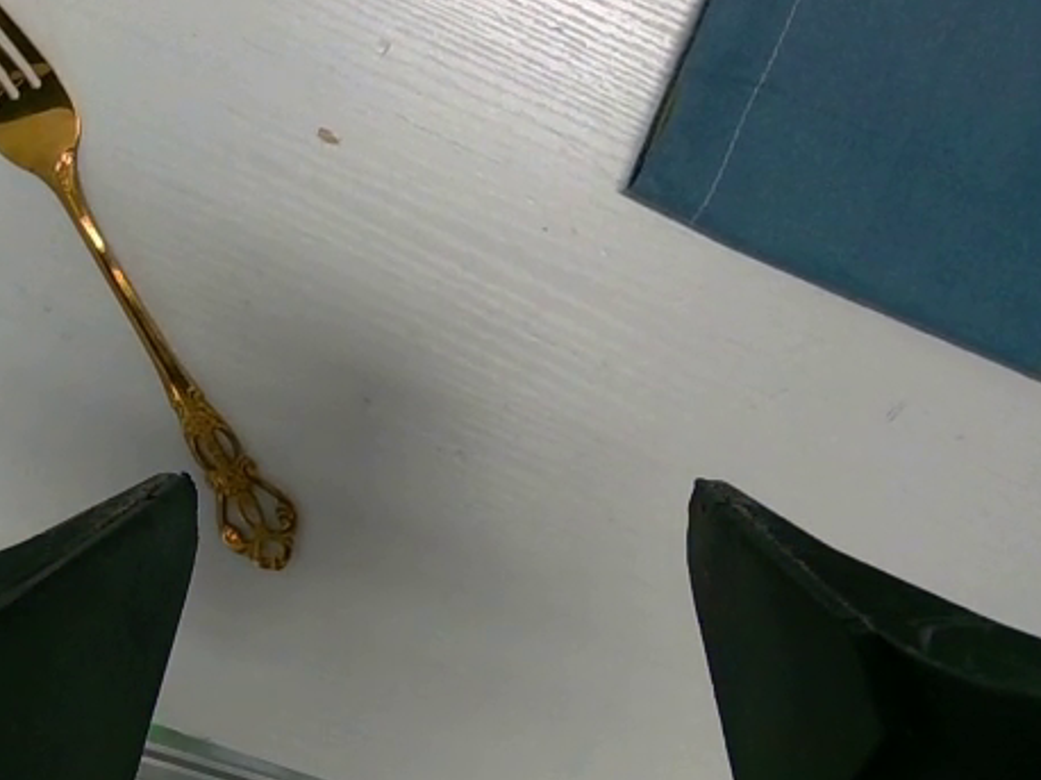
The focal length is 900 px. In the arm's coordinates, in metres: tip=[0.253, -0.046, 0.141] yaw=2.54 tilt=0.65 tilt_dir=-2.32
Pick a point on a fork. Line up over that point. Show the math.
Fork: pixel (14, 94)
Spot straight below the gripper: (410, 347)
Gap right in the picture ~ -0.110 m
Gap up in the picture ~ 0.075 m
Picture right, in the arm's axes = (cos(yaw), sin(yaw)) = (cos(2.54), sin(2.54)) = (-0.824, 0.566)
Picture up, in the arm's axes = (-sin(yaw), cos(yaw)) = (-0.566, -0.824)
Move = gap right * picture right + gap up * picture up = -0.110 * (-0.824, 0.566) + 0.075 * (-0.566, -0.824) = (0.048, -0.124) m
Goal = tip + move = (0.253, -0.046) + (0.048, -0.124) = (0.301, -0.170) m
Length of the move = sqrt(0.048**2 + (-0.124)**2) = 0.133 m
Lined up before moving (within 0.02 m)? 0.133 >= 0.02, so no
